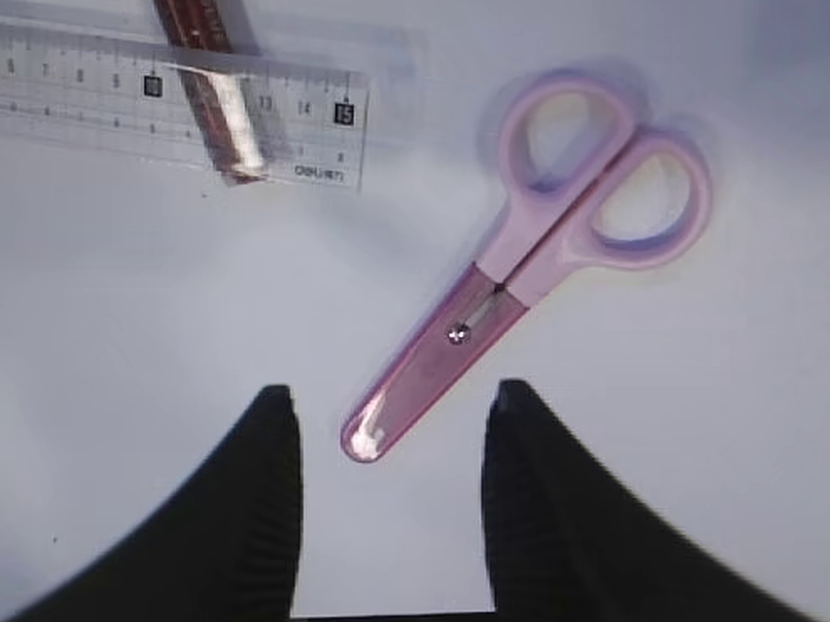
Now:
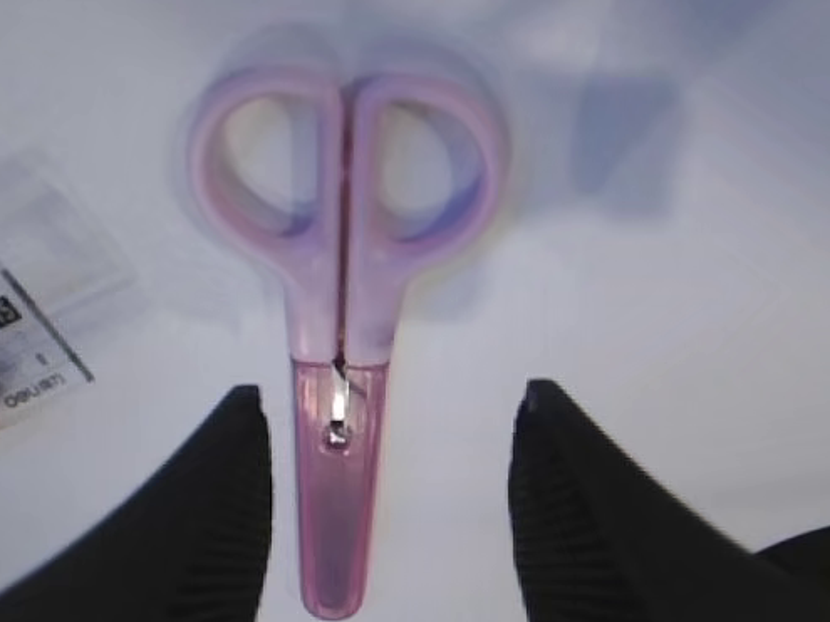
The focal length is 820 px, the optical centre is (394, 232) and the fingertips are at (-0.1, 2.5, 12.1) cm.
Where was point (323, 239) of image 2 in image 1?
[554, 206]
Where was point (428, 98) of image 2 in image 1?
[682, 167]
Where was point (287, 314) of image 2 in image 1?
[492, 233]
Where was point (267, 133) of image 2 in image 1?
[566, 119]
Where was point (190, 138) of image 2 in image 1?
[522, 94]
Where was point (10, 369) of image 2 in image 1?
[317, 151]
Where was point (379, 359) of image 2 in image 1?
[527, 302]
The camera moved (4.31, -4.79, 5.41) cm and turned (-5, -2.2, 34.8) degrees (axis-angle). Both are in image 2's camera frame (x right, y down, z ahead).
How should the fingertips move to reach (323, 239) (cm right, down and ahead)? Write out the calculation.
Match in image 1: (554, 206)
Lens distortion: small
Without the rotation = (554, 206) rotated by (5, 2.2, -34.8) degrees = (521, 40)
Shift in y = 40 - 239 = -199 px
Pixels from centre = 40 - 232 = -192 px
Depth = (focal length · move down - pixels from centre · move ahead) / shift = (820 · (-4.79) - (-192) · 5.41) / (-199) = (-3927.8 - (-1038.72)) / (-199) = -2889.08 / (-199) = 14.5 cm
Right of the camera = (x - centre x) · depth / focal length = (323 - 394) · 14.5 / 820 = -1.3 cm
Down from the camera = (y - centre y) · depth / focal length = (239 - 232) · 14.5 / 820 = 0.1 cm
From the fingertips = (right, down, depth) - fingertips = (-1.3, 0.1, 14.5) - (-0.1, 2.5, 12.1) = (-1.2, -2.4, 2.4) cm
Between the fingers? no
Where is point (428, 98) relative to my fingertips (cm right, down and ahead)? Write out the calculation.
Match in image 1: (682, 167)
Lens distortion: small
Without the rotation = (682, 167) rotated by (5, 2.2, -34.8) degrees = (608, -71)
Shift in x = 608 - 428 = 180 px
Pixels from centre = 608 - 394 = 214 px
Depth = (focal length · move right - pixels from centre · move ahead) / shift = (820 · 4.31 - 214 · 5.41) / 180 = (3534.2 - 1157.74) / 180 = 2376.46 / 180 = 13.2 cm
Right of the camera = (x - centre x) · depth / focal length = (428 - 394) · 13.2 / 820 = 0.5 cm
Down from the camera = (y - centre y) · depth / focal length = (98 - 232) · 13.2 / 820 = -2.2 cm
From the fingertips = (right, down, depth) - fingertips = (0.5, -2.2, 13.2) - (-0.1, 2.5, 12.1) = (0.6, -4.7, 1.1) cm
Between the fingers? no
